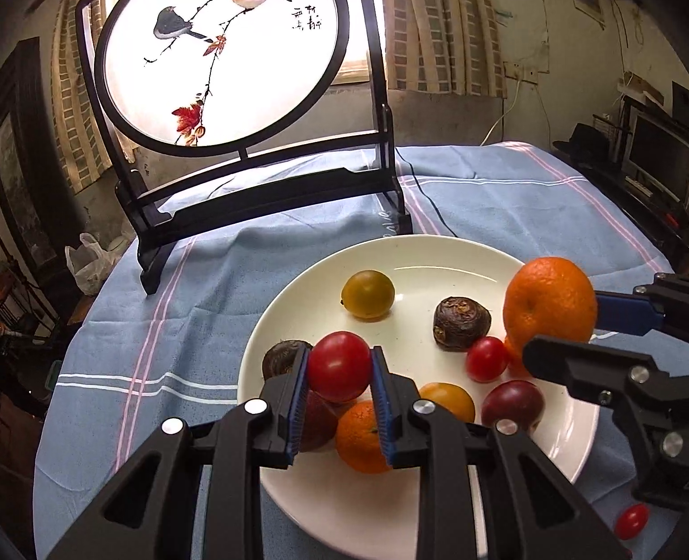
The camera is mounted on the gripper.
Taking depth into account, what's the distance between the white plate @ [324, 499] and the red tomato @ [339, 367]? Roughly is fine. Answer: Somewhere around 9 centimeters.
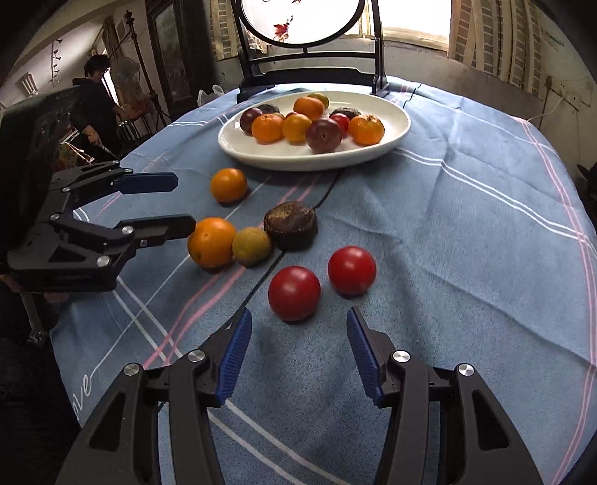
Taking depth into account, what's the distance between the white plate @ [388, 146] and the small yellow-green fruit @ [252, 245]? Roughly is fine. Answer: Somewhere around 16 centimeters.
